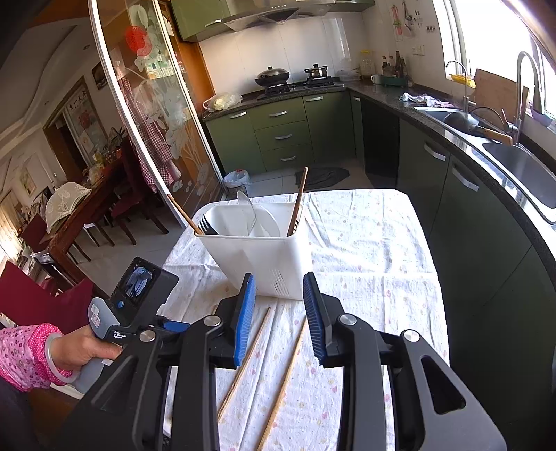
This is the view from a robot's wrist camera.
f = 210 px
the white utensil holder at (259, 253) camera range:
0.26 meters
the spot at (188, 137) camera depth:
1.48 meters
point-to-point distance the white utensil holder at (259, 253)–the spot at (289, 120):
1.71 meters
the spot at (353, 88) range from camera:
1.30 meters
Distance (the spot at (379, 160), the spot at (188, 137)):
1.41 meters
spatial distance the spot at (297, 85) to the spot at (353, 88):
0.62 meters
